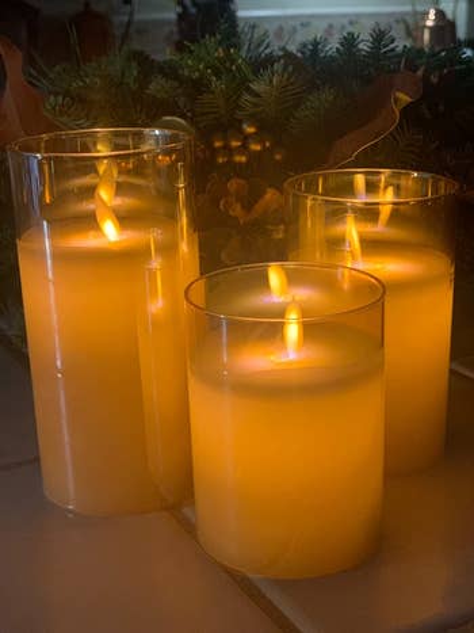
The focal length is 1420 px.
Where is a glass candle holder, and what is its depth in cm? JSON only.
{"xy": [106, 313], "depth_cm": 55.7}
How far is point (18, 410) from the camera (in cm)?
67.7
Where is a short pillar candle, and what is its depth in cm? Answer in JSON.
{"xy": [286, 415], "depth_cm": 51.3}
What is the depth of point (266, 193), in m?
0.661
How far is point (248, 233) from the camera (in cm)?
67.2
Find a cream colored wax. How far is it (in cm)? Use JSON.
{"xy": [91, 361], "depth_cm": 56.2}
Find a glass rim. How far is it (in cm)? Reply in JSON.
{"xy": [286, 266], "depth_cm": 55.7}
